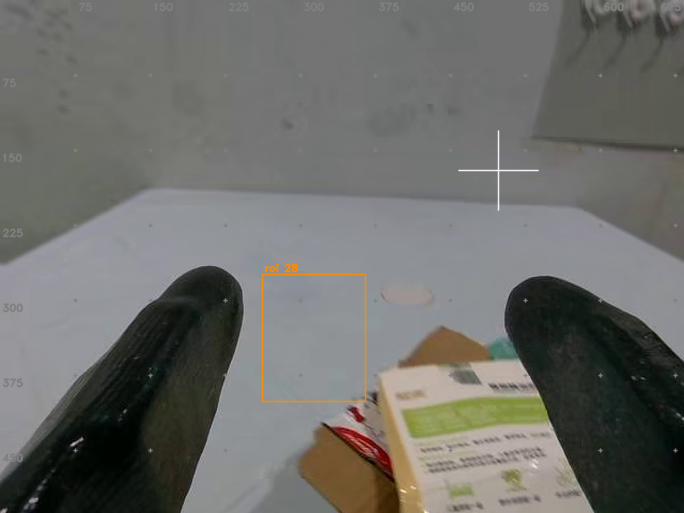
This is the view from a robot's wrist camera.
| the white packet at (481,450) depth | 7 in |
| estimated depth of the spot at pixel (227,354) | 4 in |
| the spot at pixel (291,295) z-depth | 15 in |
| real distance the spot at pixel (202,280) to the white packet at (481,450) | 6 in |
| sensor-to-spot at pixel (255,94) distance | 31 in |
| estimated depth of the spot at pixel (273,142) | 32 in |
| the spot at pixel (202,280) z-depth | 4 in |
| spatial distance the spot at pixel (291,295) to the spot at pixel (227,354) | 12 in |
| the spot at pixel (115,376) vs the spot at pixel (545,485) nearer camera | the spot at pixel (115,376) |
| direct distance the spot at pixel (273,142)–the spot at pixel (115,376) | 31 in |
